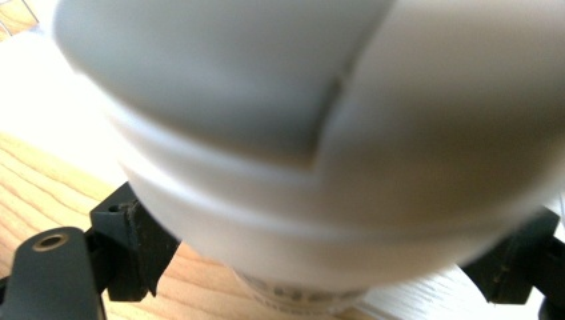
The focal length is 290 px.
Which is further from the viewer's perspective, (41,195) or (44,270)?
(41,195)

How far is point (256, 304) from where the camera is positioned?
12.3cm

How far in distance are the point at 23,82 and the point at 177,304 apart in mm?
192

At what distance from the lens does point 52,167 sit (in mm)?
177

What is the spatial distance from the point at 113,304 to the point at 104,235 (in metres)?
0.063

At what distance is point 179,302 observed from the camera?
0.132 m

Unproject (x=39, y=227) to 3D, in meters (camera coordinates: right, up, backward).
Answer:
(-0.130, -0.036, -0.154)

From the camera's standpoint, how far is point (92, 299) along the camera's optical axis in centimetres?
4.9

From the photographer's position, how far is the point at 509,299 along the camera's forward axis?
0.069 m

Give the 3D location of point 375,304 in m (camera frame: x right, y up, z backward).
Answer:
(0.031, -0.047, -0.095)

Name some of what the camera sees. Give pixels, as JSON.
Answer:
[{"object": "container", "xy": [320, 134]}]

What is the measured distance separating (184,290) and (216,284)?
0.049 feet

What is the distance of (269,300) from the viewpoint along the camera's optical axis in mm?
109

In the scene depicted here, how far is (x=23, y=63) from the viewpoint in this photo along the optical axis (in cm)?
21.2

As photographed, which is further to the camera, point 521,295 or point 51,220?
point 51,220

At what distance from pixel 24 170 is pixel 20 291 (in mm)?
169

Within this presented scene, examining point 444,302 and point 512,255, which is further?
point 444,302

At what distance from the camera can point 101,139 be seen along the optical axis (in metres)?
0.169
